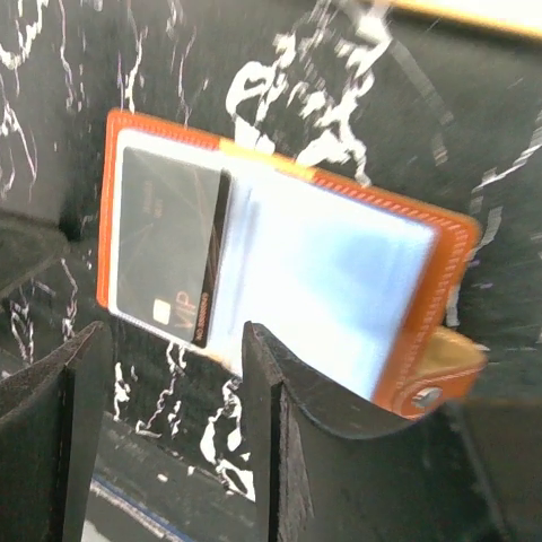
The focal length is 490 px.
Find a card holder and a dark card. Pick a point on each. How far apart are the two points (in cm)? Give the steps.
Card holder: pixel (246, 237), depth ≈ 19.6 cm
Dark card: pixel (173, 198), depth ≈ 20.9 cm
Offset across the image ≈ 3.5 cm
Depth offset = 20.9 − 19.6 = 1.3 cm
Distance = √(offset across the image² + depth offset²) = √(3.5² + 1.3²) = 3.7 cm
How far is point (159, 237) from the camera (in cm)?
22.0
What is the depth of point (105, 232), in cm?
24.1
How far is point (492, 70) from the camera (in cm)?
14.4
